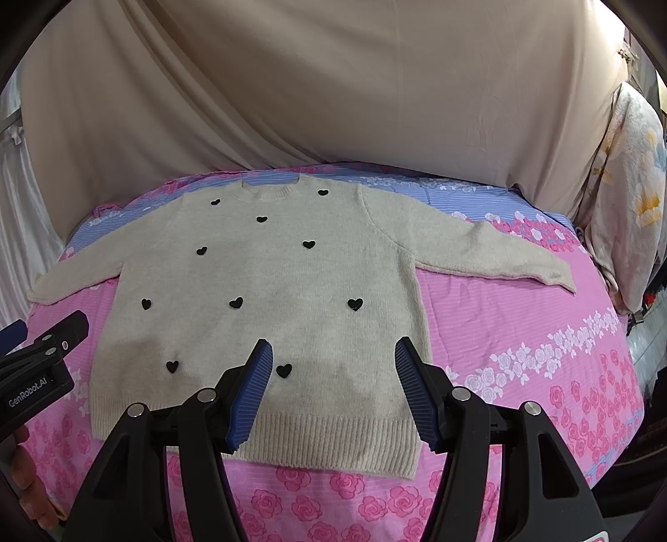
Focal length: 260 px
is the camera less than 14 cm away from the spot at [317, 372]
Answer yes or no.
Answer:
no
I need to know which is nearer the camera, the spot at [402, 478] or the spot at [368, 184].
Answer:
the spot at [402, 478]
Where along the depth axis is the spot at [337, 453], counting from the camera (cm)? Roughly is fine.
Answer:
22 cm
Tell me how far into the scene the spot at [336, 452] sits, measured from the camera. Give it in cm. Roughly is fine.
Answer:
22 cm
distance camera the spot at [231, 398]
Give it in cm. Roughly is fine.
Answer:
7 cm
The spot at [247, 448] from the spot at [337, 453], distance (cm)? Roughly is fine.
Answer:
10 cm
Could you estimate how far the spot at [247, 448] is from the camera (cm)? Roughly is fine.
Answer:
22 cm
